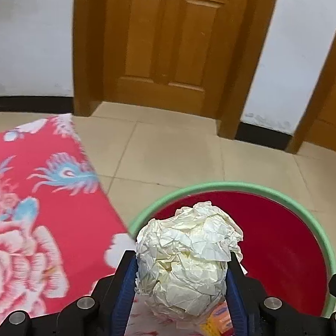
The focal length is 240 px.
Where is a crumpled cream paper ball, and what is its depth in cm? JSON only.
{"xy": [187, 260], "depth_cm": 9.7}
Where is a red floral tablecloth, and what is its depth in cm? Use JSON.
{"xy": [5, 286], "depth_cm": 14.8}
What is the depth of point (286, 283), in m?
0.31
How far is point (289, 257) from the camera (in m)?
0.31
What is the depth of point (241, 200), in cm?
32.2
